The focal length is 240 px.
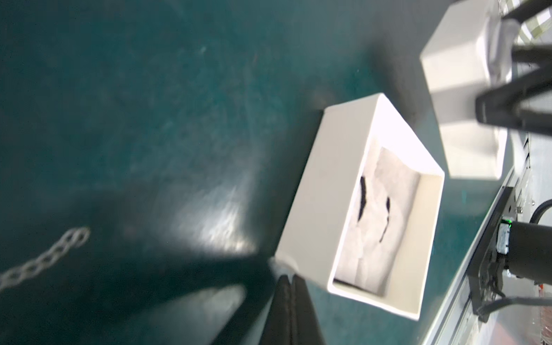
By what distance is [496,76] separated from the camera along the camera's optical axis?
102 millimetres

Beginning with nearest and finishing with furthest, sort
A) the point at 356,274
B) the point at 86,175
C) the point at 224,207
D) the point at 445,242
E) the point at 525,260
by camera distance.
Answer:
1. the point at 86,175
2. the point at 224,207
3. the point at 356,274
4. the point at 445,242
5. the point at 525,260

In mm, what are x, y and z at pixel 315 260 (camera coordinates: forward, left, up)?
(86, -15, -29)

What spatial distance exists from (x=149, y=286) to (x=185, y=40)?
7.3cm

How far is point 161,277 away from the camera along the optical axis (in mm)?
77

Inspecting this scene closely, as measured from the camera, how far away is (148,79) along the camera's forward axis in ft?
0.24

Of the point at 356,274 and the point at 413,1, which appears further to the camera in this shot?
the point at 413,1

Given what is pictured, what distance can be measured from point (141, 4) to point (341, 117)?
8.1 centimetres

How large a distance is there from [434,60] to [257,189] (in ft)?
0.33

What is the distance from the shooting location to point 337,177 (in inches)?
3.64

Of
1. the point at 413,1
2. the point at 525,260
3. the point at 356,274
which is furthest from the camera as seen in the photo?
the point at 525,260

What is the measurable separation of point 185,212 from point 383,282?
0.10m

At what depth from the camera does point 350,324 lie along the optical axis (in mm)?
132

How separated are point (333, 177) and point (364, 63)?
78mm

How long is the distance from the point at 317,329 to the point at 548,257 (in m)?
0.34

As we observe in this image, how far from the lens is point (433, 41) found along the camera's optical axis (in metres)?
0.11

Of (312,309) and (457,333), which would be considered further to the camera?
(457,333)

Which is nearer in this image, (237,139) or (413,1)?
(237,139)

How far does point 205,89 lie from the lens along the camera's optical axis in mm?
82

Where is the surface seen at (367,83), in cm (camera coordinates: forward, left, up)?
(13.5, -5.5, 5.0)

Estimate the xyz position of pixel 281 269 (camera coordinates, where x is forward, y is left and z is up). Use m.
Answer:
(0.103, -0.003, -0.038)

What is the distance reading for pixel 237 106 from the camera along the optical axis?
0.09 meters

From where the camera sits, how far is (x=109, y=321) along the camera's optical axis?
0.231 feet
